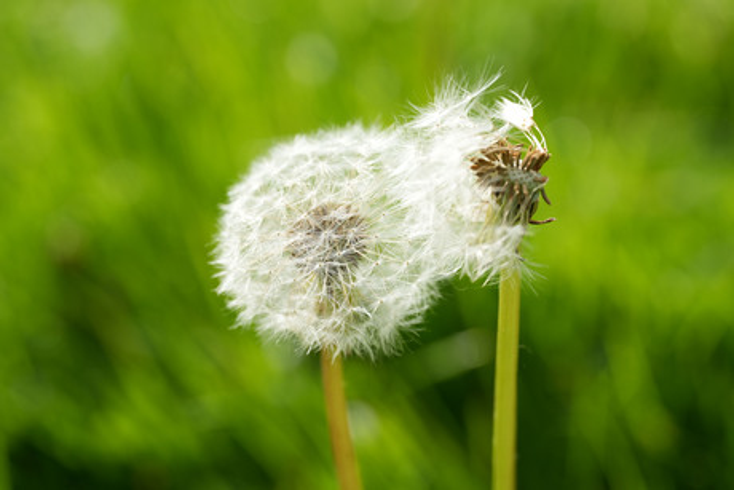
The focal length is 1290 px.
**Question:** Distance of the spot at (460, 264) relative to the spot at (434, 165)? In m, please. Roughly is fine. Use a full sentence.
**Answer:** The straight-line distance between the spot at (434, 165) and the spot at (460, 264) is 0.02 meters.

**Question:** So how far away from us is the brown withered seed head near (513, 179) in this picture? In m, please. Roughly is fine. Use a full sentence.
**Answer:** Relative to the camera, the brown withered seed head near (513, 179) sits at a depth of 0.24 meters.

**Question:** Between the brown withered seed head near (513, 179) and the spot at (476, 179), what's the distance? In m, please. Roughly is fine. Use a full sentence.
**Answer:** Going straight from the brown withered seed head near (513, 179) to the spot at (476, 179) covers 0.01 meters.

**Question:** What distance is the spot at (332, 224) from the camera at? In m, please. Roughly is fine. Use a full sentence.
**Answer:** Relative to the camera, the spot at (332, 224) sits at a depth of 0.27 meters.

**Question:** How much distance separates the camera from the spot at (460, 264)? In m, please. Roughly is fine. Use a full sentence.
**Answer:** The camera depth at the spot at (460, 264) is 0.25 meters.

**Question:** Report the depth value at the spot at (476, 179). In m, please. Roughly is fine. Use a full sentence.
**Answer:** The camera depth at the spot at (476, 179) is 0.25 meters.

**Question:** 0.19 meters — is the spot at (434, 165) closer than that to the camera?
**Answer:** no

